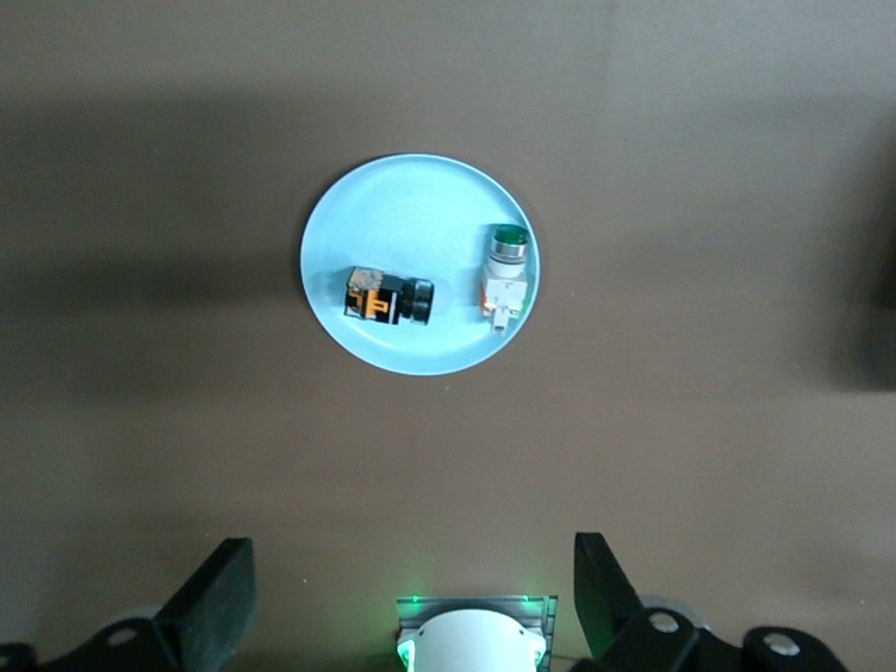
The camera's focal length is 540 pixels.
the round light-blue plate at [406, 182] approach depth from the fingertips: 0.252 meters
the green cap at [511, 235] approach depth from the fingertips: 0.249 meters
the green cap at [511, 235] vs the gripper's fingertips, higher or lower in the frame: higher
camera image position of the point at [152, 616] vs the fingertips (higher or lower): lower
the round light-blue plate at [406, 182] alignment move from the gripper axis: left by 0.024 meters, then up by 0.159 meters
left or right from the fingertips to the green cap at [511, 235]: right
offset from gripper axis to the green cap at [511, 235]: right by 0.054 meters, then up by 0.119 meters
